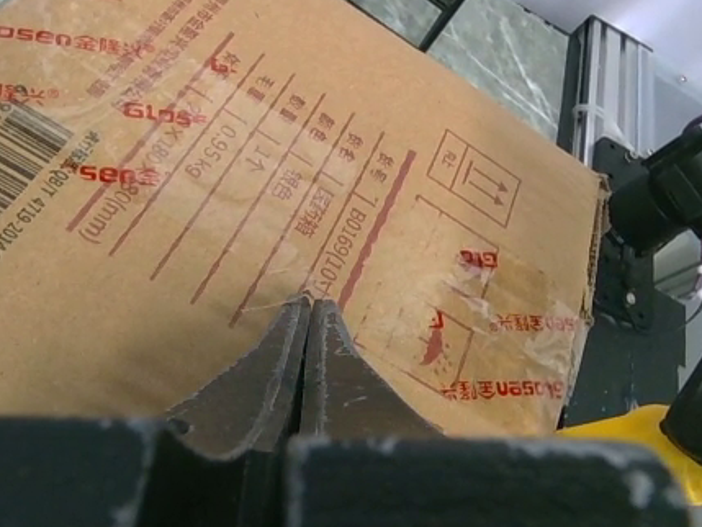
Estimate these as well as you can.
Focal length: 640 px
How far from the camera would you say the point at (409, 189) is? Around 17.8 cm.
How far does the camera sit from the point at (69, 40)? Roughly 15.7 cm.
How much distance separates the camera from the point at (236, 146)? 16.3 cm or so.
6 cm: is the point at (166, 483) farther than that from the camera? no
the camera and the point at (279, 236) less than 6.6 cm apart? no
